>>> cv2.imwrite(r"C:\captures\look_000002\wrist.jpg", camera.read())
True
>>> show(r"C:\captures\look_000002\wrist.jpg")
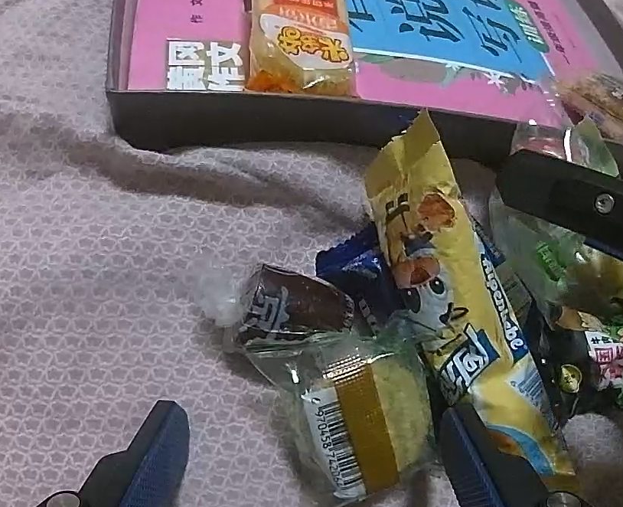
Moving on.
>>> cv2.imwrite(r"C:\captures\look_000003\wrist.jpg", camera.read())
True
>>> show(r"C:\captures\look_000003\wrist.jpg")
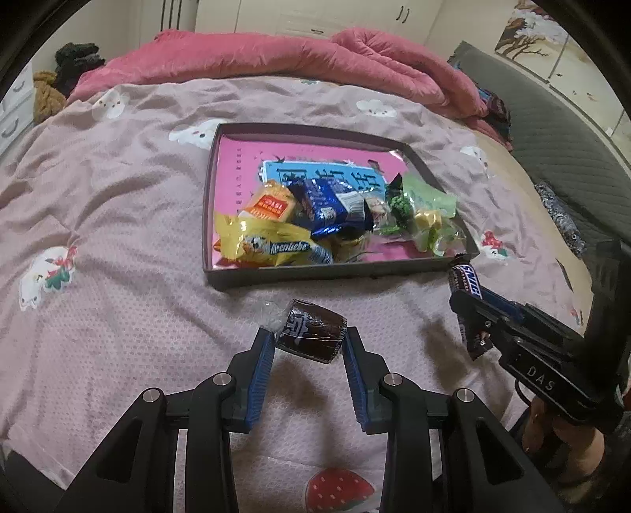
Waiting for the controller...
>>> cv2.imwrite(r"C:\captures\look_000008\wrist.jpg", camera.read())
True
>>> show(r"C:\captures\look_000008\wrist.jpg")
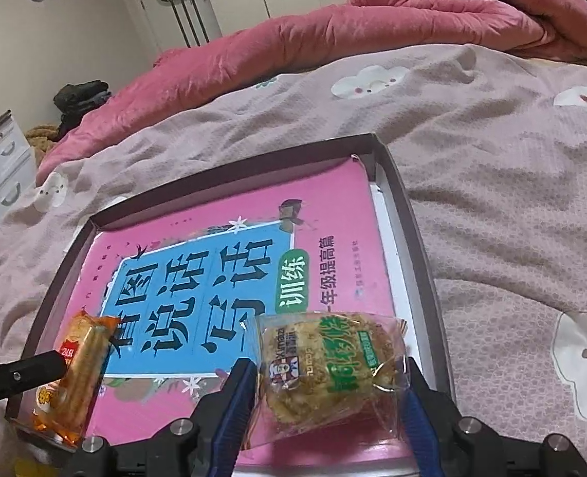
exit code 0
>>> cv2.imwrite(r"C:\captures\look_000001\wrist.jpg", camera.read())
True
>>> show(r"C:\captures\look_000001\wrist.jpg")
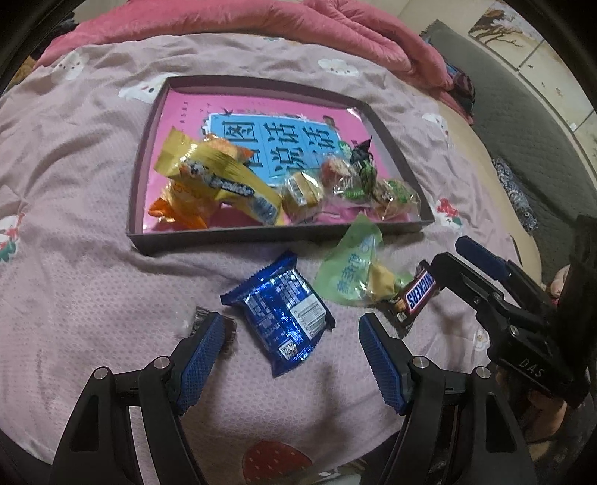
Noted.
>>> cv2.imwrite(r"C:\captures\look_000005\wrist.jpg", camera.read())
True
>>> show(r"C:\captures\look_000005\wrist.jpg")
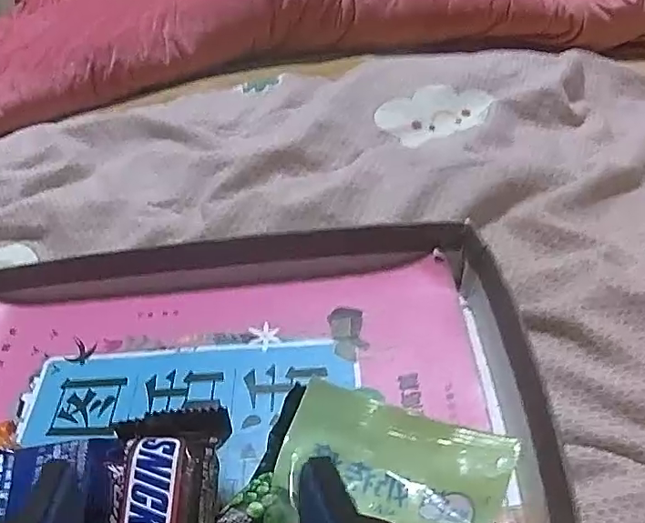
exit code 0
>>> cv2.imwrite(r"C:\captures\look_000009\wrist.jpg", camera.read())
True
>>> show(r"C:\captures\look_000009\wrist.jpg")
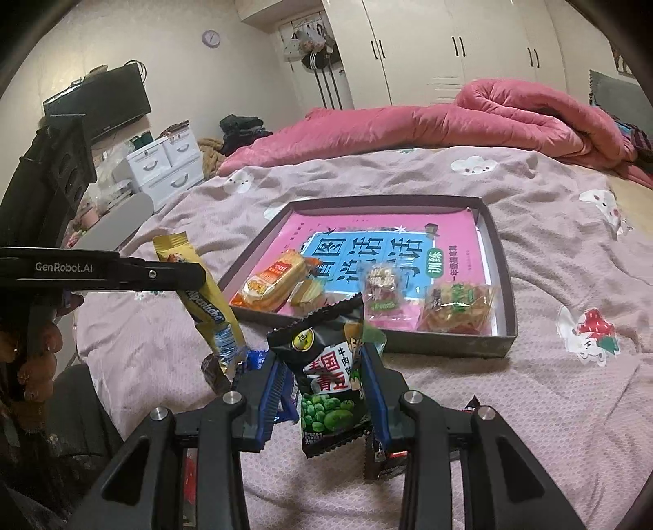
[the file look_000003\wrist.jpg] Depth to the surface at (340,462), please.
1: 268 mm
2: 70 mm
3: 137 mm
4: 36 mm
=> 3
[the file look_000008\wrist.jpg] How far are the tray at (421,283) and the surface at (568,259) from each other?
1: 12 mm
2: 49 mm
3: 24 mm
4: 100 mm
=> 4
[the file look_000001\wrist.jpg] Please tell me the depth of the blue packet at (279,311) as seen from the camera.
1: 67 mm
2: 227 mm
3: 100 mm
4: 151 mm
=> 4
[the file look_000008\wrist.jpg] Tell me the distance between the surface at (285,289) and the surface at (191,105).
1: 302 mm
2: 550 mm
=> 2
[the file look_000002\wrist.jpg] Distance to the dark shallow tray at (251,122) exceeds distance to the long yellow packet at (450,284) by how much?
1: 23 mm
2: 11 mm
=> 1
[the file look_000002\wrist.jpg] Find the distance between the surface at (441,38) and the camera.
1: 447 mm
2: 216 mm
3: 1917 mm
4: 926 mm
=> 2
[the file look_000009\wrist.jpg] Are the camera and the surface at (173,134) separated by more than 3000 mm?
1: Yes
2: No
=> 2
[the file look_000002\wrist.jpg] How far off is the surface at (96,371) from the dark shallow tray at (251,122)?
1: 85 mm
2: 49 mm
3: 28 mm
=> 1
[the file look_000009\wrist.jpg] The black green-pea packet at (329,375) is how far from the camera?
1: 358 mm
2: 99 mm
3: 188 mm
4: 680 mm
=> 2
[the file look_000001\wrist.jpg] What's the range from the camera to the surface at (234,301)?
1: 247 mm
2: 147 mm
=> 2
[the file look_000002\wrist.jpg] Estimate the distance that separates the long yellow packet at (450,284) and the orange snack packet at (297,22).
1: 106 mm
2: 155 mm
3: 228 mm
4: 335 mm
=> 1
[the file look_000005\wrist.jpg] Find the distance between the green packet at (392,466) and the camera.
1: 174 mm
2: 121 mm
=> 1
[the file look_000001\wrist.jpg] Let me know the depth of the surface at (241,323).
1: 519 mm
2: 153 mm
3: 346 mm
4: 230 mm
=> 2
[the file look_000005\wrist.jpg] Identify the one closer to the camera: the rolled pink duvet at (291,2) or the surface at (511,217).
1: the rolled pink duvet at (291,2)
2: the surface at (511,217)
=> 2
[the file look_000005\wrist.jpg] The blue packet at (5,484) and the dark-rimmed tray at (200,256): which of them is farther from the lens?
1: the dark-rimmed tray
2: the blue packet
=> 1
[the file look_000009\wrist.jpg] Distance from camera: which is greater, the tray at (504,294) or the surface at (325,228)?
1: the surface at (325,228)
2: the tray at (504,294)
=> 1
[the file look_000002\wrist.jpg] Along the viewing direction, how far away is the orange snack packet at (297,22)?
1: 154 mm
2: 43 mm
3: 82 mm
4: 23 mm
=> 1
